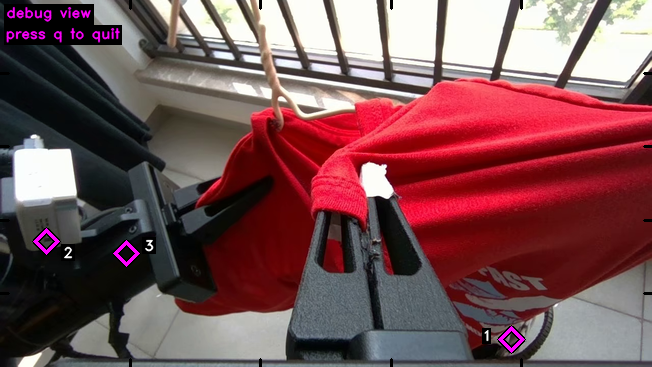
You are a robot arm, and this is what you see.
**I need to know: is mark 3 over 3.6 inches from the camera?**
yes

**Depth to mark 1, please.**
about 22.2 inches

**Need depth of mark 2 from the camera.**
about 7.3 inches

